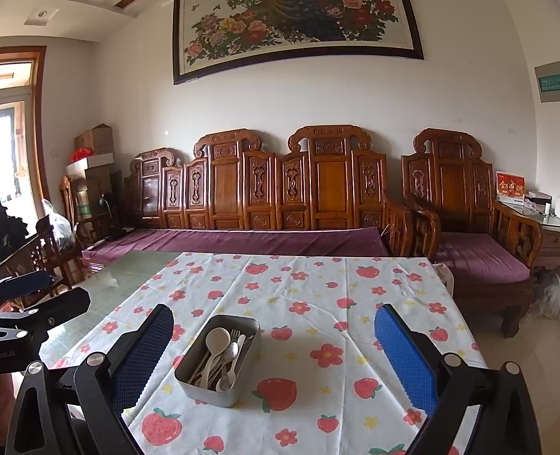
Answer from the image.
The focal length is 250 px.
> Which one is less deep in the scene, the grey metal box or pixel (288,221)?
grey metal box
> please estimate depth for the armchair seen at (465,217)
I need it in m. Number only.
1.26
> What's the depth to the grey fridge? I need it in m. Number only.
no grey fridge visible
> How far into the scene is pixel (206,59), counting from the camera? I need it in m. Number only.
1.47
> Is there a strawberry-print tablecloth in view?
yes
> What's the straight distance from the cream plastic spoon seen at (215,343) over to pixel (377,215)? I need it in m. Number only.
1.25
